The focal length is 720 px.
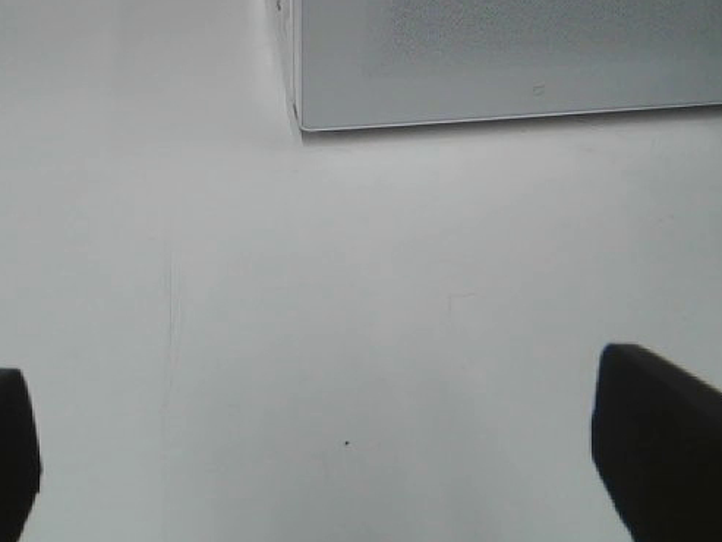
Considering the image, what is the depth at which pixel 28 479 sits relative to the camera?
0.116 meters

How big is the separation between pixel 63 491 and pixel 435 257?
0.254 meters

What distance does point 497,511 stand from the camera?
14.63 inches

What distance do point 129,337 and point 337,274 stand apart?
0.432 ft

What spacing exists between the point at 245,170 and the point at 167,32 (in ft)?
0.613

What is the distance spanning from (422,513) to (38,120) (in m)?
0.395

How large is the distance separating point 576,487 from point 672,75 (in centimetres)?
32.4

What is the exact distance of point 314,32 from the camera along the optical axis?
452mm

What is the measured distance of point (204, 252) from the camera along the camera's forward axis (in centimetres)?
46.2

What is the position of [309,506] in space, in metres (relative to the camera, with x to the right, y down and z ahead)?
(-0.026, 0.116, 0.366)

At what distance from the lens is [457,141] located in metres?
0.542

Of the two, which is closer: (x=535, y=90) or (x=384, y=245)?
(x=384, y=245)

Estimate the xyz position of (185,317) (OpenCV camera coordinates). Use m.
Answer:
(-0.105, 0.028, 0.431)

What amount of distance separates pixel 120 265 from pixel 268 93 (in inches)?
7.74

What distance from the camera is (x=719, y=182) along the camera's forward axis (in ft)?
1.736

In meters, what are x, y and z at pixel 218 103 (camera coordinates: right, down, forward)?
(-0.111, -0.132, 0.556)

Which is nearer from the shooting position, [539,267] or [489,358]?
[489,358]

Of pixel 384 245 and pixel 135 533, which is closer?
pixel 135 533

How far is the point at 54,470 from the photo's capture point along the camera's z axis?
36.9cm

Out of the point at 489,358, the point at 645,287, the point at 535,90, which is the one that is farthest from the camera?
the point at 535,90

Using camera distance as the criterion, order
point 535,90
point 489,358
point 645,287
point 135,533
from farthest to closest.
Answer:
point 535,90 > point 645,287 > point 489,358 > point 135,533

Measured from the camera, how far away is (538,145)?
543 mm

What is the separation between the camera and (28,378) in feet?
1.311
